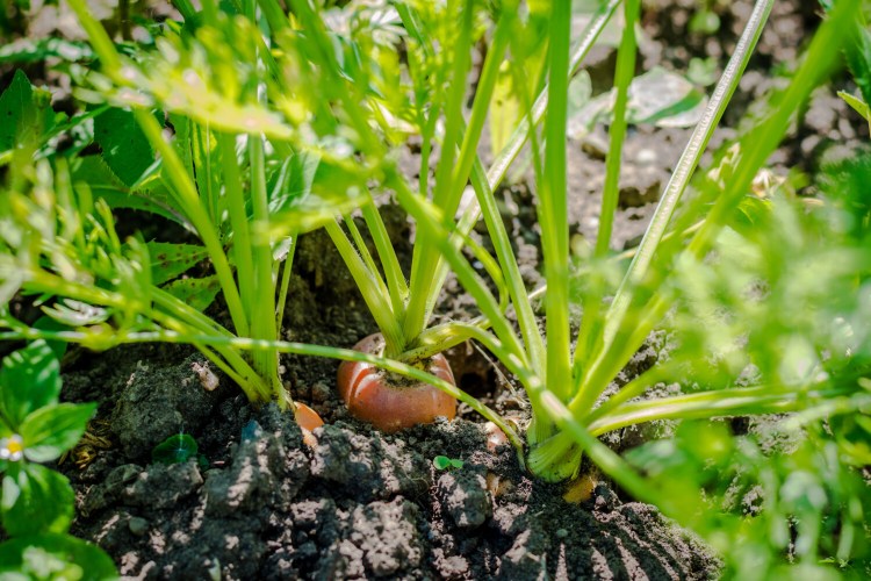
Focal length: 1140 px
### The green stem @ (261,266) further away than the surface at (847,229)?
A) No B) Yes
B

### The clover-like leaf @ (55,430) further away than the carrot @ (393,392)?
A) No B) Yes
A

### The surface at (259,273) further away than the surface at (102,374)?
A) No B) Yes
A

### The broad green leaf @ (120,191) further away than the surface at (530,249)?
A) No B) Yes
A

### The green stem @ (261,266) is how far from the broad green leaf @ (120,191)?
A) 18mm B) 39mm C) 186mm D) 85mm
D

